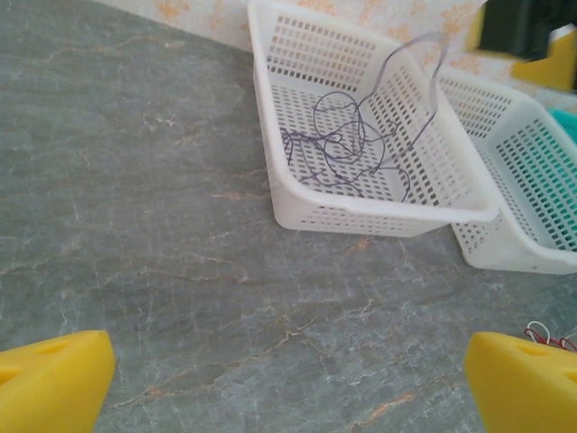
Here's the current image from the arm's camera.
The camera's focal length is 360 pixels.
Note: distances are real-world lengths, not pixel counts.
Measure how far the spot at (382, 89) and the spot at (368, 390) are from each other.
around 44 centimeters
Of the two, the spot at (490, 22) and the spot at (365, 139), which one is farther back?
the spot at (365, 139)
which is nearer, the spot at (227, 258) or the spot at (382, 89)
the spot at (227, 258)
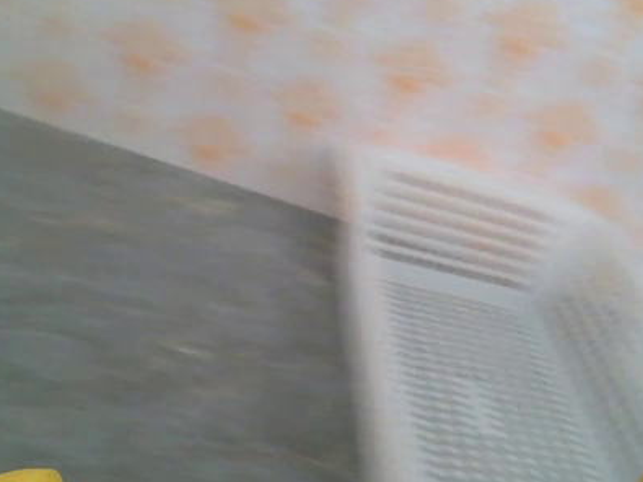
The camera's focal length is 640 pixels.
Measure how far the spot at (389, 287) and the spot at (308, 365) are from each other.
around 13 centimeters
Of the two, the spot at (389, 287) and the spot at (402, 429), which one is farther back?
the spot at (389, 287)
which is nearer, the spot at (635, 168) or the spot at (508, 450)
the spot at (508, 450)
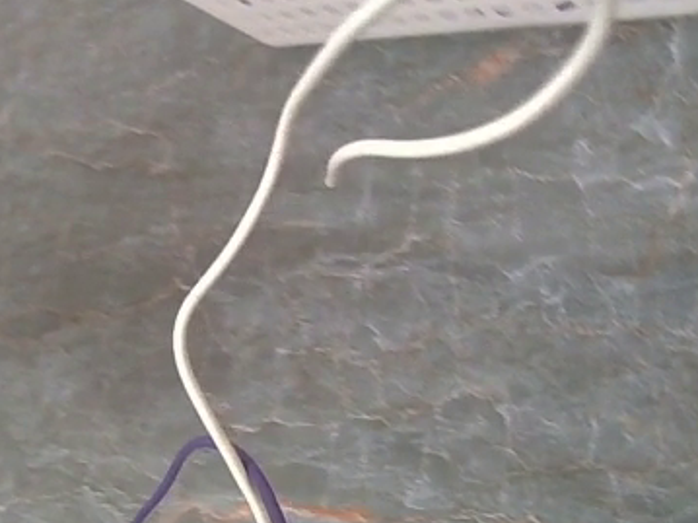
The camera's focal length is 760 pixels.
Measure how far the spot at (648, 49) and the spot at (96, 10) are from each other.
around 31 centimeters
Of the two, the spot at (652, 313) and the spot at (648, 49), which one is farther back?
the spot at (648, 49)
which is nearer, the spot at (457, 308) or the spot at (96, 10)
the spot at (457, 308)
